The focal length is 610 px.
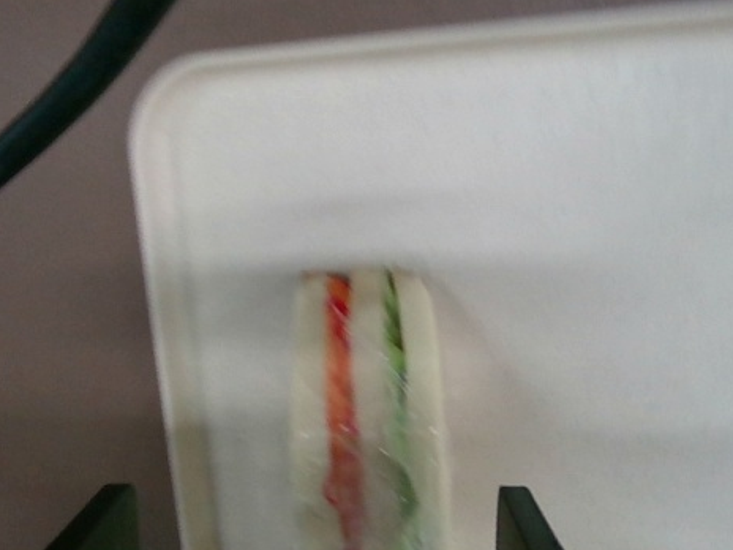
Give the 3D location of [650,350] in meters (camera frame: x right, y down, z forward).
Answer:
(0.100, 0.026, 0.214)

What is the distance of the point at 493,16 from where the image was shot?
206 millimetres

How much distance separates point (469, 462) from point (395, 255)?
86 mm

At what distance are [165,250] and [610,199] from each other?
0.167 meters

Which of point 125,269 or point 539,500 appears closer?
point 539,500

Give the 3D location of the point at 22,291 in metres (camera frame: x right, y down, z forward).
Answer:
(-0.150, 0.007, 0.267)

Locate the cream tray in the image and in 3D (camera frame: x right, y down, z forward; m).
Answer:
[648, 228], at (0.095, -0.016, 0.207)

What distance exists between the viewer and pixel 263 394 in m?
0.247

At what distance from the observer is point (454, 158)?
0.711 ft

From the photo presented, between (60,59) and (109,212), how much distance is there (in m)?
0.062

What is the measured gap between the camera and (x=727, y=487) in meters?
0.216

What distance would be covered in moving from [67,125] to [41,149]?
16 millimetres

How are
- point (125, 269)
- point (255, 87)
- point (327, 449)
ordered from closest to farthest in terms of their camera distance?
point (327, 449)
point (255, 87)
point (125, 269)

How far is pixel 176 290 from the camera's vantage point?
0.806ft

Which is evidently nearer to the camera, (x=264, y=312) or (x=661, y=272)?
(x=661, y=272)

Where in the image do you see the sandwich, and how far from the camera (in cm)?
[368,463], 18.2 cm

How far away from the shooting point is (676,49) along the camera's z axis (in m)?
0.196

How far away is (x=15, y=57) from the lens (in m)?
0.247

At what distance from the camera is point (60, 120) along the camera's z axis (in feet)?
0.732
